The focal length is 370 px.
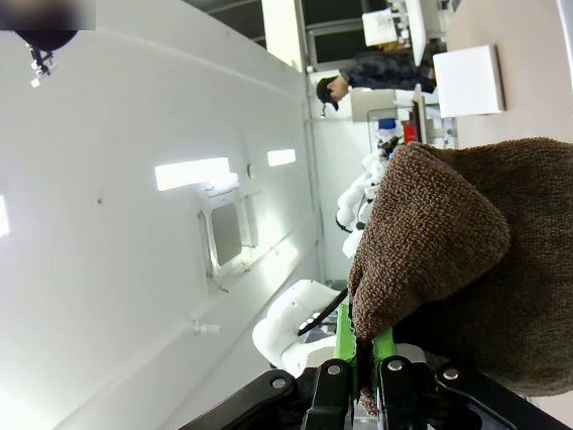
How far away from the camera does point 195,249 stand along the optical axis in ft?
9.762

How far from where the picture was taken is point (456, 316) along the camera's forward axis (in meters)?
0.122

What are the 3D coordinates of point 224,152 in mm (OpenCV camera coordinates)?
(-613, -613, 3567)

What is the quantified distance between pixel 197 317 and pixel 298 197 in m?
3.023

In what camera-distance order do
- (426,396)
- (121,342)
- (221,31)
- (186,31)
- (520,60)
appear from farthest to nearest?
(221,31)
(186,31)
(121,342)
(520,60)
(426,396)

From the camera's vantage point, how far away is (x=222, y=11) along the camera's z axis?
5529mm

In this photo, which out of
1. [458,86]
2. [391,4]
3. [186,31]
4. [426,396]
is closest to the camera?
[426,396]

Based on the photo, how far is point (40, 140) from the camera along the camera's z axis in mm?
1606

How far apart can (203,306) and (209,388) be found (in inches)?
28.16

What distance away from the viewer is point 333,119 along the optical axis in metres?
5.569

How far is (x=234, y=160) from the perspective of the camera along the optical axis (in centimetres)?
376.2

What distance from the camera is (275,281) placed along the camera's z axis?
176.46 inches

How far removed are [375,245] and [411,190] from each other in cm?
2.2

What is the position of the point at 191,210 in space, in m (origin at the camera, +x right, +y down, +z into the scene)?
(-0.784, -0.038, 2.957)

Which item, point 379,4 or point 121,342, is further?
point 379,4

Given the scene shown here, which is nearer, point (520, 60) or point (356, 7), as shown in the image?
point (520, 60)

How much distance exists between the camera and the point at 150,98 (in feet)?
8.254

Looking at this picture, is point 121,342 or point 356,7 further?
point 356,7

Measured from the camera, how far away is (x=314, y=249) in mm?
5868

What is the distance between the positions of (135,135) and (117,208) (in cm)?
53.7

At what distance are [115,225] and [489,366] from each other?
232.0 centimetres

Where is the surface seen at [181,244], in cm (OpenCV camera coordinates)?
(-82.4, 23.1, 279.0)

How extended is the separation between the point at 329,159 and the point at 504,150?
565.6 centimetres
